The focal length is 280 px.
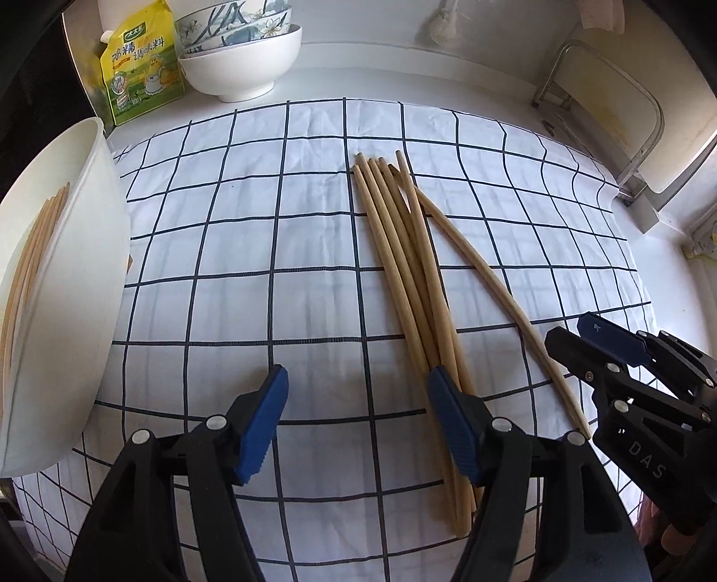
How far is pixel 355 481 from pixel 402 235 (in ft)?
0.436

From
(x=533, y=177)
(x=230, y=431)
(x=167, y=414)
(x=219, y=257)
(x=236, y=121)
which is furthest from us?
(x=533, y=177)

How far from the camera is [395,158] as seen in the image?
0.615ft

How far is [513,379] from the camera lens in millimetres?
132

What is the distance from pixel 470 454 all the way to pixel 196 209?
7.89 inches

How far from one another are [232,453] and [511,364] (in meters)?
0.142

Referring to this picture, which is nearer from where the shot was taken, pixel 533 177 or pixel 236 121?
pixel 236 121

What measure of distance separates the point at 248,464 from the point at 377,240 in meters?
0.129

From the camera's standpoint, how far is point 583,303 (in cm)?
15.6

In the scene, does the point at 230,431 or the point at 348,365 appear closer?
the point at 230,431

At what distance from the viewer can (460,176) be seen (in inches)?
7.45

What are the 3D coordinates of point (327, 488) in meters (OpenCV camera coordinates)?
(-0.014, 0.086, 0.104)

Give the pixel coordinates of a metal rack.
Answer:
[660, 123]

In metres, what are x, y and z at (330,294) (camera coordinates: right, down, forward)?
(-0.014, -0.003, 0.141)

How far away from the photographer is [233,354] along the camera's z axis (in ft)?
0.409

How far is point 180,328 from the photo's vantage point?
0.415 ft

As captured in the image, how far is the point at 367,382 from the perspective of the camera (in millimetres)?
127

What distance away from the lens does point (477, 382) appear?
13.0 cm

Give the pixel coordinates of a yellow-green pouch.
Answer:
(139, 72)

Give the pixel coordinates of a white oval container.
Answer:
[90, 269]

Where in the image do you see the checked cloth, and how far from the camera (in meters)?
(269, 224), 0.156 meters
